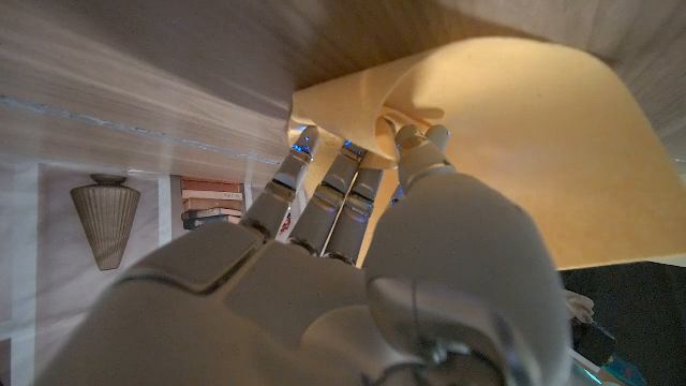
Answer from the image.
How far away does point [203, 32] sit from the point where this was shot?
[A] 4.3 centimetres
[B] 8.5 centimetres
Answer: [B]
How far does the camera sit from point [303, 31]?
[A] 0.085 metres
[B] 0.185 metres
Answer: [A]
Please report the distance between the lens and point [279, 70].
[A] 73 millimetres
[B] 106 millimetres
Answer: [B]
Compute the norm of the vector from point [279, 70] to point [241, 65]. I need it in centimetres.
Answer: 1.6 centimetres.
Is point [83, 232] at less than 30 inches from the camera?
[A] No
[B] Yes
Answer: [B]
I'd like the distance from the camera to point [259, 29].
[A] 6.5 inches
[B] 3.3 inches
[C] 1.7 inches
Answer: [B]
